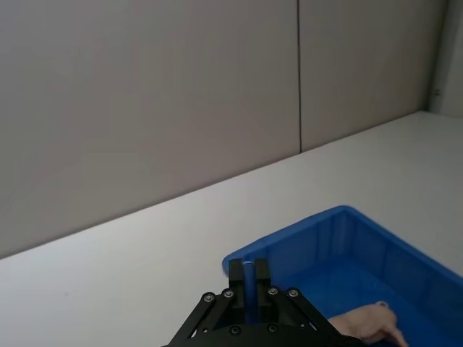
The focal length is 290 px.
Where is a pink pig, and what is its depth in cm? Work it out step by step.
Position in the image: (370, 323)
Edge pixels: (331, 318), (395, 324)
Apparent size = √((395 − 331)² + (324 − 318)²) = 64 px
True size ≈ 5.7 cm
Distance = focal length × true size ÷ apparent size = 290 × 5.7 ÷ 64 = 25.8 cm
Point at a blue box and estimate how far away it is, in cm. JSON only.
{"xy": [348, 264], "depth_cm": 35.4}
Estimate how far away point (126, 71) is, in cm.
42.4
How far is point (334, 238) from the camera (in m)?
0.36
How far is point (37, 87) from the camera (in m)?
0.38
